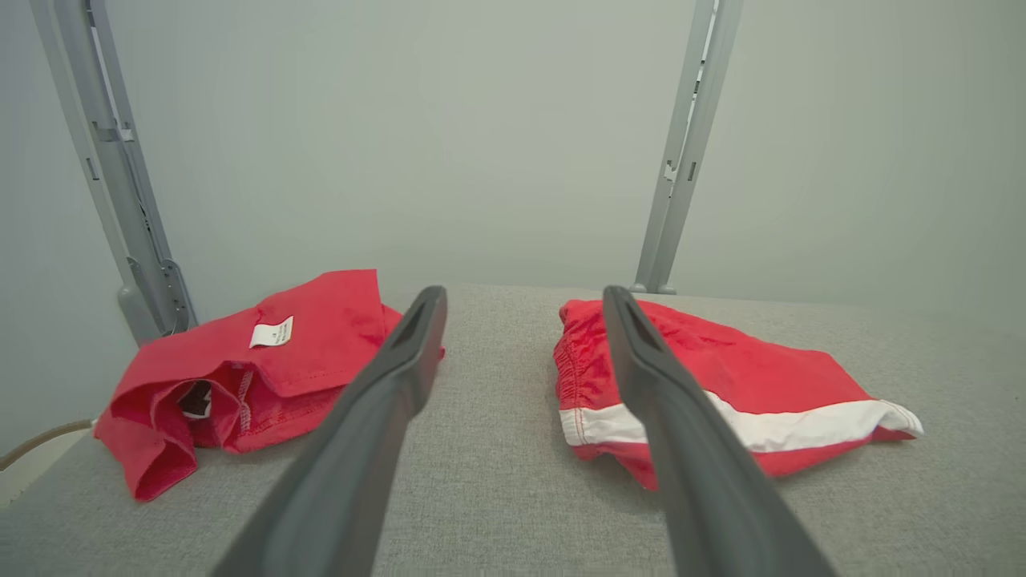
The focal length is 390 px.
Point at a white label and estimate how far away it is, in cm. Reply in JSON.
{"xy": [272, 335], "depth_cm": 29.8}
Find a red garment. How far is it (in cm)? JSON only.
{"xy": [272, 391], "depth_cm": 25.7}
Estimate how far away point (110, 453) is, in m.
0.26
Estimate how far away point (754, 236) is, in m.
0.80
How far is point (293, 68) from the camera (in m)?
0.65
